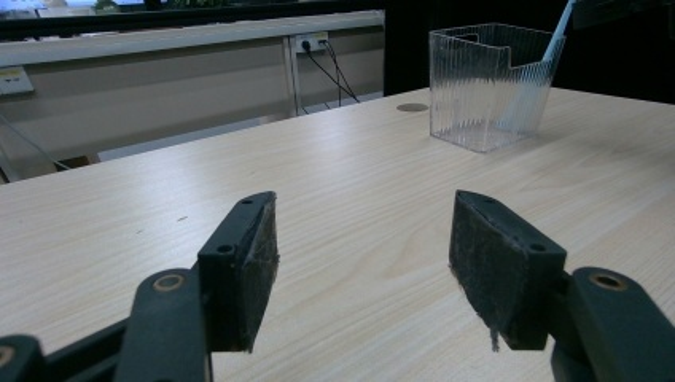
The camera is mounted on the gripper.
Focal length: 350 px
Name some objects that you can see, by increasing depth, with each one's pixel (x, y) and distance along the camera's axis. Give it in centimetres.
1. clear plastic container: [491, 83], 32.2 cm
2. white power outlet: [316, 38], 156.5 cm

